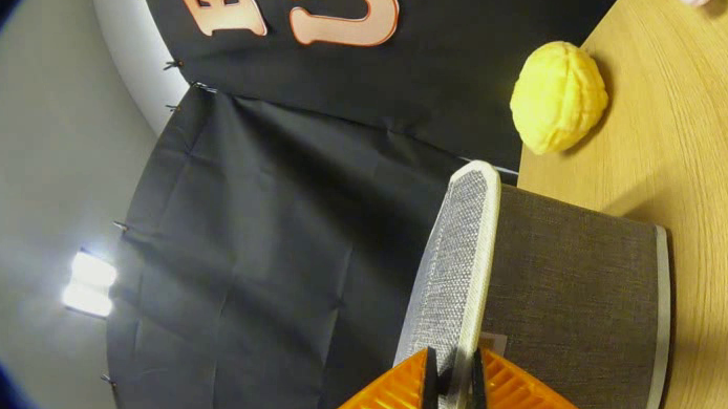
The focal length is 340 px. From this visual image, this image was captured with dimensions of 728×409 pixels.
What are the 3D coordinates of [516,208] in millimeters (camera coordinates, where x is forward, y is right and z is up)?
(184, 87, -2)

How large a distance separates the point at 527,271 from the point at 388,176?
32.92 inches

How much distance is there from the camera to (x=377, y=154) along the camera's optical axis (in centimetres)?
101.3

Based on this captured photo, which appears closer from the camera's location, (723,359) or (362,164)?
(723,359)

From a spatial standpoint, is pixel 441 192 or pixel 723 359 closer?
pixel 723 359

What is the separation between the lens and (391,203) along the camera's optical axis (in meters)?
0.993

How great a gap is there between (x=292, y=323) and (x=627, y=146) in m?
0.989

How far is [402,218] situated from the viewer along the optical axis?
3.200 feet

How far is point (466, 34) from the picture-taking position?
2.130ft

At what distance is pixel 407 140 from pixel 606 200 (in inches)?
30.30

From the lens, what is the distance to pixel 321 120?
43.45 inches

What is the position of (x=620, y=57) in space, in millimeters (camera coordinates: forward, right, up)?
(329, 330, 239)

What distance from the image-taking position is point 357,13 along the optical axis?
70.2 centimetres

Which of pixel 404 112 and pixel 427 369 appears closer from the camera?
pixel 427 369

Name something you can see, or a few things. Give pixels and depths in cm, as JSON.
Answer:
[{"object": "yellow knobbly ball", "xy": [558, 98], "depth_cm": 34.3}, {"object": "grey fabric box", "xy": [581, 286], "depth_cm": 16.5}]

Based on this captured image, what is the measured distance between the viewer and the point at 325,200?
1.032m

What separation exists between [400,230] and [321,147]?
39.4 centimetres

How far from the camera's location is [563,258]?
17.3 centimetres
